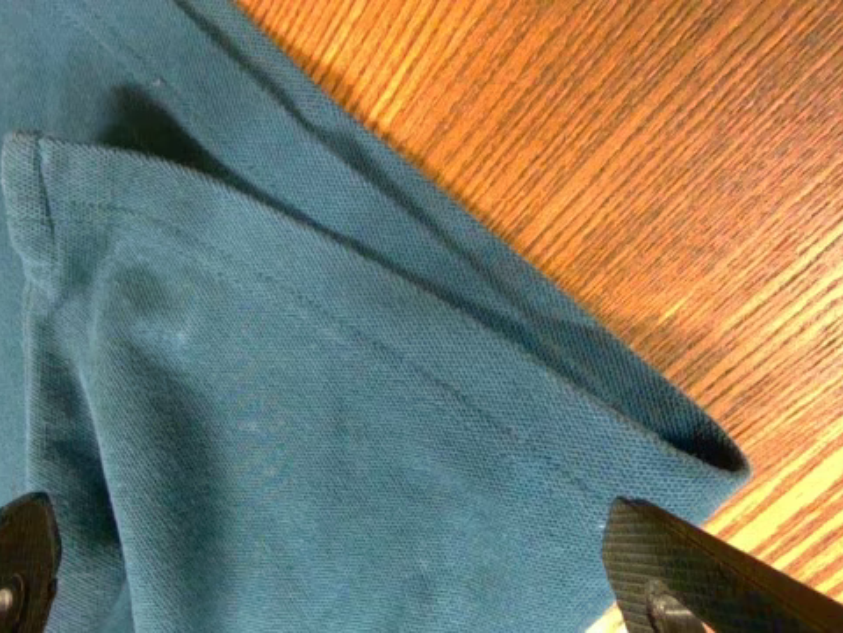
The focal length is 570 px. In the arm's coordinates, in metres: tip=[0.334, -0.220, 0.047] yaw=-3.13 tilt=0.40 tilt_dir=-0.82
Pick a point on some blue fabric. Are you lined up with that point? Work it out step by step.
Blue fabric: at (336, 436)
Going straight down, the gripper lands at: (403, 420)
Offset right in the image ≈ -0.018 m
Offset up in the image ≈ -0.007 m
Image right, in the arm's axes = (cos(yaw), sin(yaw)) = (cos(-3.13), sin(-3.13)) = (-1.000, -0.012)
Image up, in the arm's axes = (-sin(yaw), cos(yaw)) = (0.012, -1.000)
Move = offset right * image right + offset up * image up = -0.018 * (-1.000, -0.012) + (-0.007) * (0.012, -1.000) = (0.018, 0.007) m
Goal = tip + move = (0.334, -0.220) + (0.018, 0.007) = (0.352, -0.213) m
Distance to move = sqrt(0.018^2 + 0.007^2) = 0.019 m
Lined up (within 0.02 m)? 0.019 < 0.02, so yes
